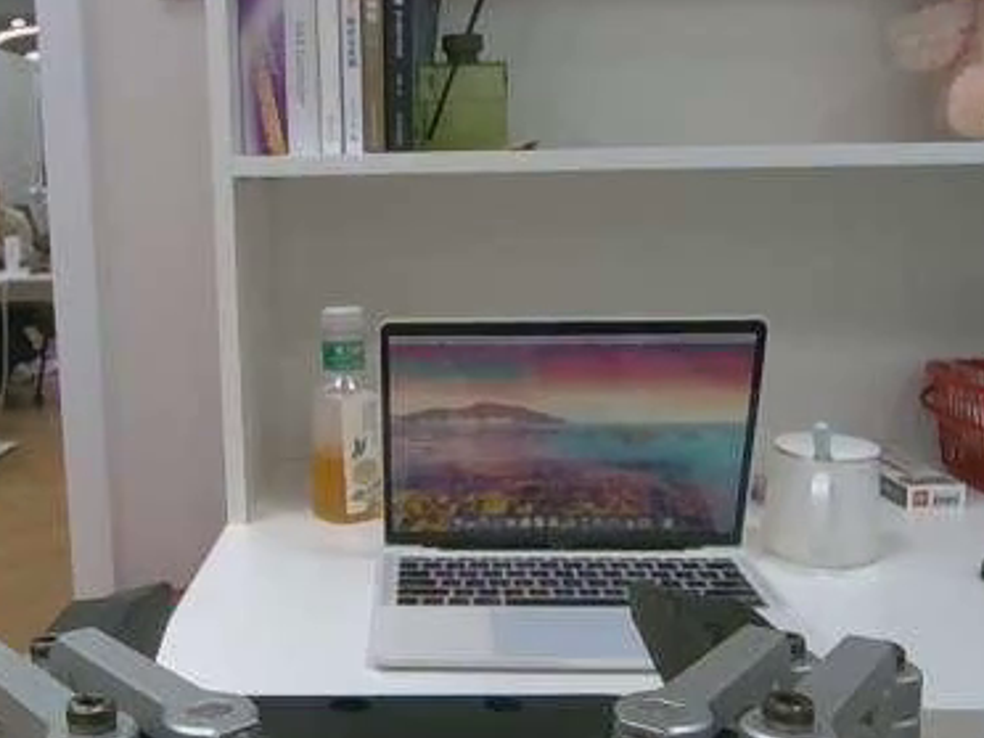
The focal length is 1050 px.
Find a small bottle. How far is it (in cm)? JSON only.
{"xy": [342, 411], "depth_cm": 97.2}
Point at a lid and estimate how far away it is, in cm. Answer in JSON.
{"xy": [802, 443], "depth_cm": 89.4}
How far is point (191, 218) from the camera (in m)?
1.20
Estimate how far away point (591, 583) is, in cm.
81.5
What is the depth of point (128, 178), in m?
1.20
